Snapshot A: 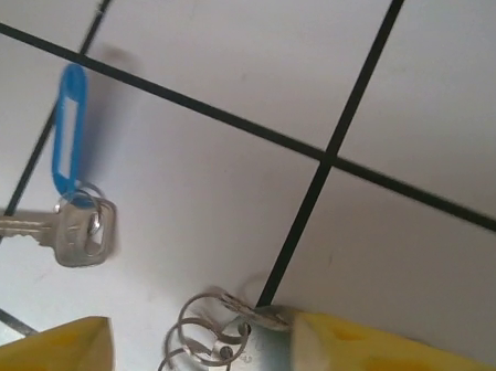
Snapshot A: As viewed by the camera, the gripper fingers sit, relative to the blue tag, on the right.
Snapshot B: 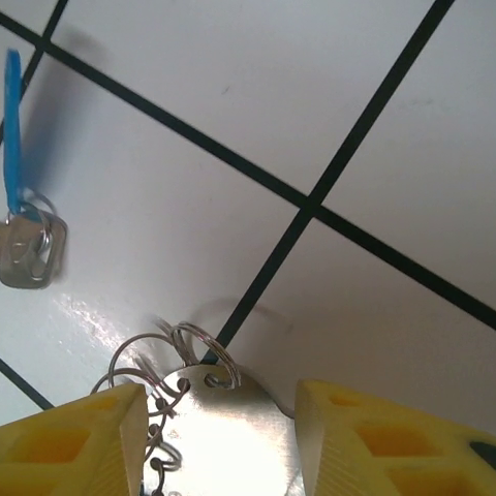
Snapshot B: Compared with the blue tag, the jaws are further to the right in the image.
